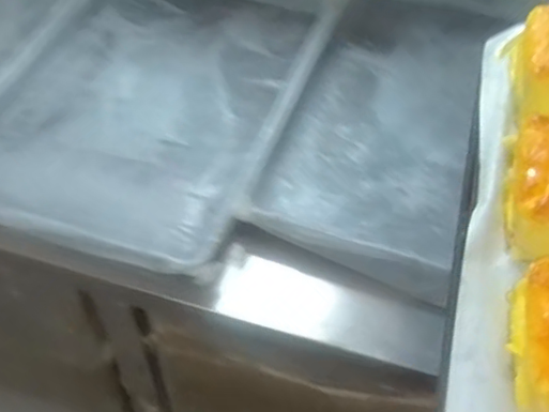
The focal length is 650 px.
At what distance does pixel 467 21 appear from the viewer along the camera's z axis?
3.392 feet

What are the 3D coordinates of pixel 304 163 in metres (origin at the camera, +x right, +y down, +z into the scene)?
(0.039, -0.056, 0.859)

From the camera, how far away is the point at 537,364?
0.41 m

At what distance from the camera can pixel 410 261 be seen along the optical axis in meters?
0.72

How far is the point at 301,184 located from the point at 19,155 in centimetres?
36.8

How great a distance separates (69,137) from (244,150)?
0.24 metres

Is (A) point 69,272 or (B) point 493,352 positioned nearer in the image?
(B) point 493,352

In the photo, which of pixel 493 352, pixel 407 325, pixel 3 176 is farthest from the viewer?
pixel 3 176

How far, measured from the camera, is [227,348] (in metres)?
0.82

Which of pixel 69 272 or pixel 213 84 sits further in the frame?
pixel 213 84

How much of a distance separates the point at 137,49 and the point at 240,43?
155 millimetres

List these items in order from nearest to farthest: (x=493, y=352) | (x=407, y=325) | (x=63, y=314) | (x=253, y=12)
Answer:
(x=493, y=352) → (x=407, y=325) → (x=63, y=314) → (x=253, y=12)

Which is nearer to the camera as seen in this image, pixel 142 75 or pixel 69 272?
pixel 69 272

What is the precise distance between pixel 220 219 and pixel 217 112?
0.19m

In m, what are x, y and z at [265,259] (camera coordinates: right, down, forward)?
(-0.011, 0.063, 0.767)

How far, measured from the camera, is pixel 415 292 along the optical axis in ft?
2.38

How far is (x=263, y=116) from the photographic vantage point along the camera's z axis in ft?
2.93

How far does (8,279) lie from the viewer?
853 millimetres

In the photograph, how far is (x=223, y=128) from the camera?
2.908ft

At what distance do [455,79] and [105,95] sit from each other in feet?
1.66

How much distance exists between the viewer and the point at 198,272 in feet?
2.38

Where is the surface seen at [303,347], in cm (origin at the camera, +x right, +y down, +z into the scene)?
(3.2, 15.9, 72.9)

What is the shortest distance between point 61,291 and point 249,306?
0.27 metres
